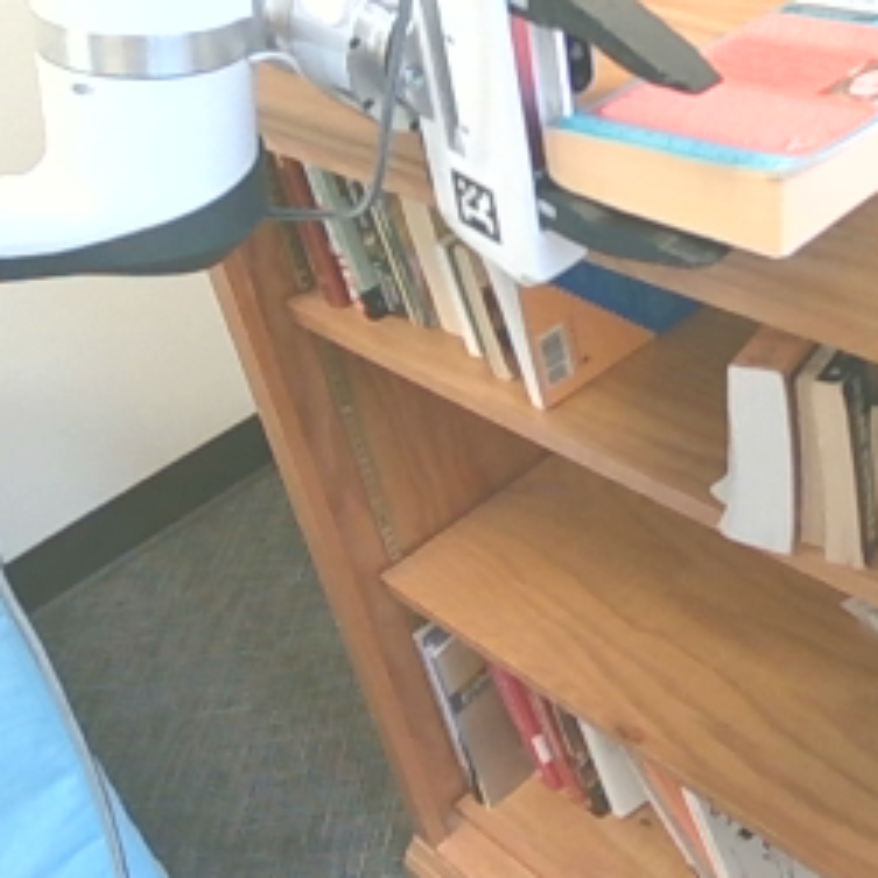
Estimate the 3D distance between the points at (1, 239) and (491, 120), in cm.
22.1
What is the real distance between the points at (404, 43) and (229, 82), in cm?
8.8
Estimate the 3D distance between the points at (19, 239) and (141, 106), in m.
0.080
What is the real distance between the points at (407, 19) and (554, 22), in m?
0.094
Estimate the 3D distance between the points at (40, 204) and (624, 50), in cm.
29.0
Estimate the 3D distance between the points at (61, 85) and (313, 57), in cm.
11.0
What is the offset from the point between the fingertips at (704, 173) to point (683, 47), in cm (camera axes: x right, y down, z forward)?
-0.9, -4.3, -2.5
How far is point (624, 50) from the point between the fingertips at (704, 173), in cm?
5.7
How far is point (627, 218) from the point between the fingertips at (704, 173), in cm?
6.0
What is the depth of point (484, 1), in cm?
54.7
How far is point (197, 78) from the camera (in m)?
0.608
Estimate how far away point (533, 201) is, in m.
0.612
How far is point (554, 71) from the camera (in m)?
0.589
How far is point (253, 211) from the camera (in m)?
0.664
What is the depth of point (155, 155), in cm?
61.6
